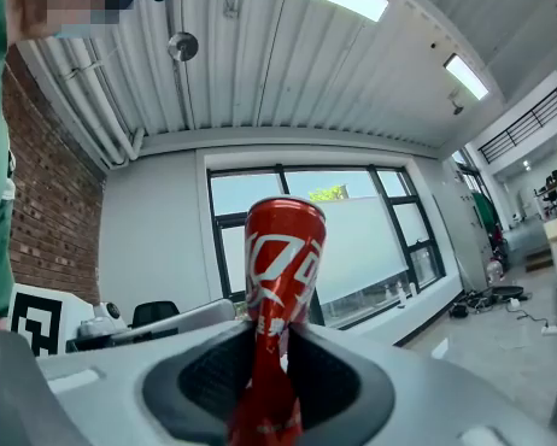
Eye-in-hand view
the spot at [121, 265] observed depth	1.29 meters
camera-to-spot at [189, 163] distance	1.81 meters
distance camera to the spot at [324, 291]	1.97 meters
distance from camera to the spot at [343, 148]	2.44 meters
